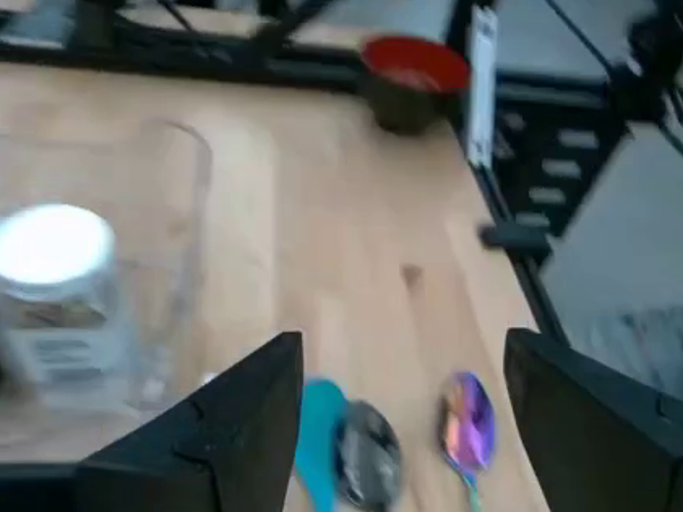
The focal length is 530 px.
How far does the camera sit from the spot at (586, 454) in cm? Roughly is fine. Answer in JSON.
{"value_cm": 8}

How far does the camera sit from the spot at (47, 422) in cm? Roughly is fine. Answer in JSON.
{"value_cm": 28}

How far does the camera sit from the spot at (498, 255) in cm? Roughly is fine. Answer in JSON.
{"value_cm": 42}

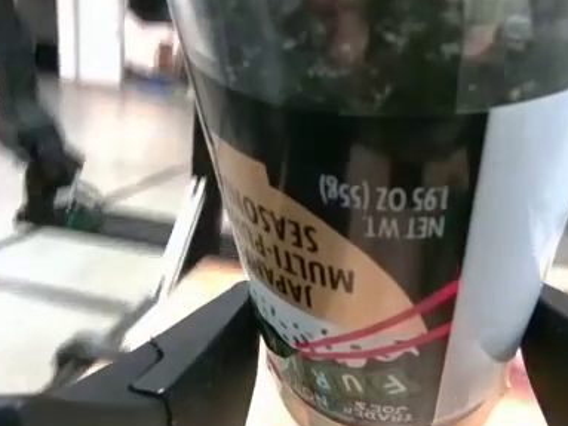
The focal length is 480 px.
How far does the camera sit from the spot at (132, 172) in cm? Roughly is fine. Answer in JSON.
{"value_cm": 355}

How far does the camera sit from the spot at (18, 82) in cm? Roughly is fine. Answer in JSON.
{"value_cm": 63}

How far does the camera sit from the spot at (6, 33) in cm? Roughly is fine. Answer in JSON.
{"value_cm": 60}

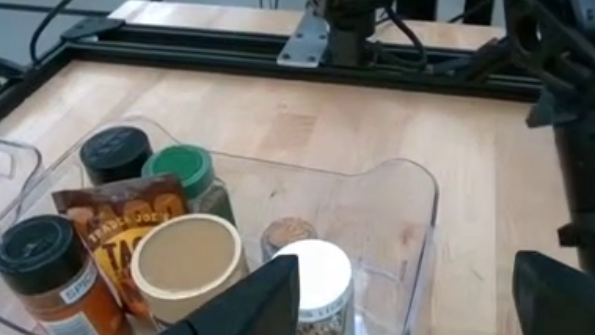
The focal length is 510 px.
How far does the camera sit from the spot at (547, 280) in cm? Roughly is fine. Answer in JSON.
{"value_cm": 8}

How far does the camera sit from the spot at (386, 294) in cm? Roughly is fine. Answer in JSON.
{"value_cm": 38}

How far does the camera sit from the spot at (16, 302) in cm? Roughly is fine. Answer in JSON.
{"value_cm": 41}

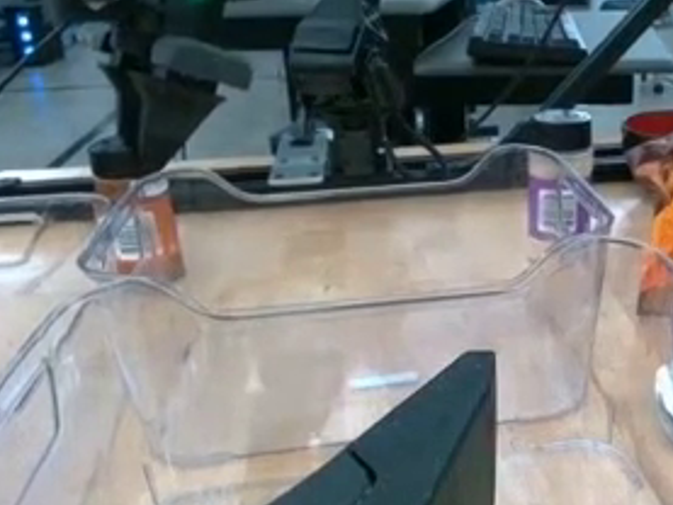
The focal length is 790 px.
How far does the camera sit from the spot at (139, 142) in cm? Roughly is fine. Answer in JSON.
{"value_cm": 59}

How far does the camera sit from the spot at (210, 503) in cm? Roughly is fine. Answer in JSON.
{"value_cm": 39}

How far does the camera sit from the spot at (168, 61) in cm? Roughly is fine. Answer in JSON.
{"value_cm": 53}

